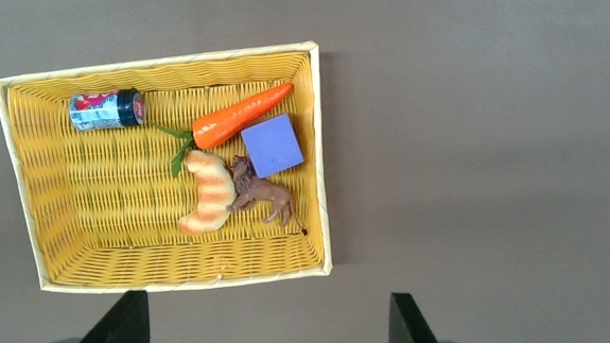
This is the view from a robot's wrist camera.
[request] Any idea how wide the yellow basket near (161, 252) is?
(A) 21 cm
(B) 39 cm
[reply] (B) 39 cm
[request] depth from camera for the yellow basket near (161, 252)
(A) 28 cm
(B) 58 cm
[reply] (B) 58 cm
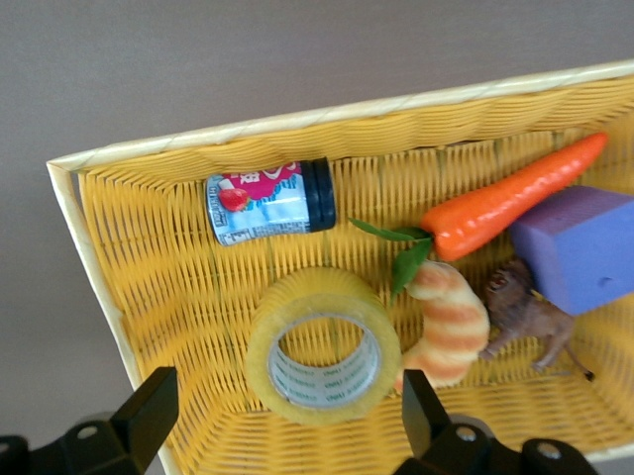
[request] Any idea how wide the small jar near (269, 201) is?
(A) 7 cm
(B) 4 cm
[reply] (B) 4 cm
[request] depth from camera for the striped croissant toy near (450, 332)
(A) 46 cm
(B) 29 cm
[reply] (B) 29 cm
